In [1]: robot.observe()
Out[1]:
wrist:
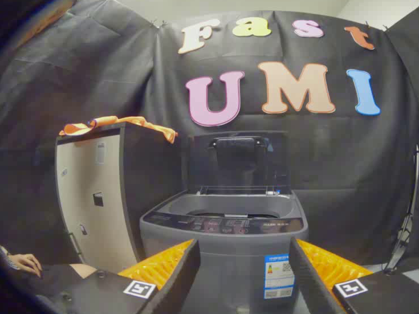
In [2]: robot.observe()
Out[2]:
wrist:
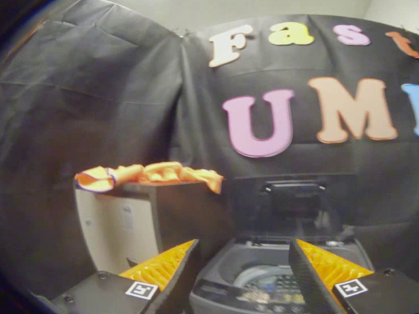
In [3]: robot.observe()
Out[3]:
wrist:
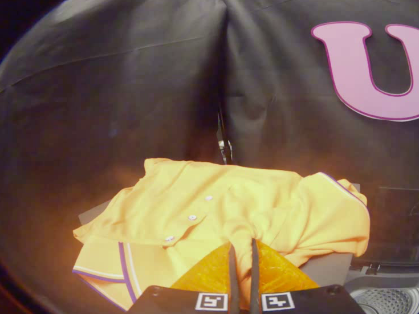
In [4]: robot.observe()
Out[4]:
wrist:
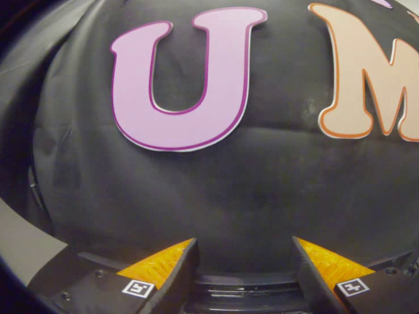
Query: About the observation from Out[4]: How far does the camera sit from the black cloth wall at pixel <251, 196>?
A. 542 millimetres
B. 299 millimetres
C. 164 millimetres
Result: B
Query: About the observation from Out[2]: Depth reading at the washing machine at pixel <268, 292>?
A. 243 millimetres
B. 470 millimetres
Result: A
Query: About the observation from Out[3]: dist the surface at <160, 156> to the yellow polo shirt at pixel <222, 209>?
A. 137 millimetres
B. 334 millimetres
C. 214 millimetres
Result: B
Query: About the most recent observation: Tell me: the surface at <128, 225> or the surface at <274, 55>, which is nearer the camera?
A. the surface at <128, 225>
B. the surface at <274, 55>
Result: B
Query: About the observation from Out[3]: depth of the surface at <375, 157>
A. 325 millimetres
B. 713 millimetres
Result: A
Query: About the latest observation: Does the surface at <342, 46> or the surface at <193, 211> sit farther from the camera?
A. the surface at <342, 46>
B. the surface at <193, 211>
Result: B
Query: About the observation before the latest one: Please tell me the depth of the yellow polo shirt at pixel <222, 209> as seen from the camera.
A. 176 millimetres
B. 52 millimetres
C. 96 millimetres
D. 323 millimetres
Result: A
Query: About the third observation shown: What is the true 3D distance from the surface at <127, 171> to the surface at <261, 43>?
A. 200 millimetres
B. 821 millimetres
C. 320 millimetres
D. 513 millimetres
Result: D
